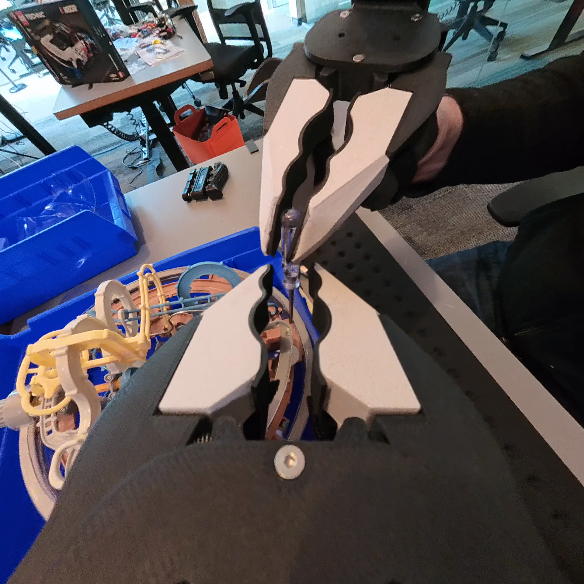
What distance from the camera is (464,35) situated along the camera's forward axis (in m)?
2.128

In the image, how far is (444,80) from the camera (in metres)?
0.120

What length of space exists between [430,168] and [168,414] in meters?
0.252

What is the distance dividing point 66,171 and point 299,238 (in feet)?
1.801

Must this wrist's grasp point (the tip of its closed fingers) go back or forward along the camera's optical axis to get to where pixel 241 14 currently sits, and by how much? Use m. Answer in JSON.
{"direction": "forward", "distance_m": 1.372}

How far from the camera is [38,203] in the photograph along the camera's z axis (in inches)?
17.39

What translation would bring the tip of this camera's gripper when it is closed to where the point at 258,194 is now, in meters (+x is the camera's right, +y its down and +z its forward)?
(-0.061, -0.159, 0.285)

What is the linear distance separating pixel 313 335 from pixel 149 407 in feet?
0.603

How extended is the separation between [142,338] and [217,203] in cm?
35.1

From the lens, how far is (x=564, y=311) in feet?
0.797

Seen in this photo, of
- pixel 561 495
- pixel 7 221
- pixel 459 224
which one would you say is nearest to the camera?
pixel 561 495

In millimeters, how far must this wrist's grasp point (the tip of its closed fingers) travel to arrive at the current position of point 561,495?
253

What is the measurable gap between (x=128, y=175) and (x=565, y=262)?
2.555 m

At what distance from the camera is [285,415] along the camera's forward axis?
19.4cm

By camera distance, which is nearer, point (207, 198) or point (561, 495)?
point (561, 495)

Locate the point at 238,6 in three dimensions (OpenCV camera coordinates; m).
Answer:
(-0.300, -1.604, 1.379)

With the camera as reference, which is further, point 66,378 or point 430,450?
point 66,378

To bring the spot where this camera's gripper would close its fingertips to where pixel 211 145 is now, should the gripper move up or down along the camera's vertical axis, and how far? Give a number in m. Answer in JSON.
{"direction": "up", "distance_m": 0.921}

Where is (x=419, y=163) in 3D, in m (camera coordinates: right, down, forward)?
(0.101, -0.102, 0.194)

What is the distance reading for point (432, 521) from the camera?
0.042 m

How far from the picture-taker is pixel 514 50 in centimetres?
199.1

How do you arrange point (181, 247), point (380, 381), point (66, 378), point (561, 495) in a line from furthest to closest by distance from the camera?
point (181, 247) > point (561, 495) > point (66, 378) > point (380, 381)

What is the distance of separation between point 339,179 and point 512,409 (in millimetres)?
240

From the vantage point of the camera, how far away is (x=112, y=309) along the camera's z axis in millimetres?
229

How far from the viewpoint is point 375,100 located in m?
0.122

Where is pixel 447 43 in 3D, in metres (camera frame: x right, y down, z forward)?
(1.326, -2.113, 2.085)
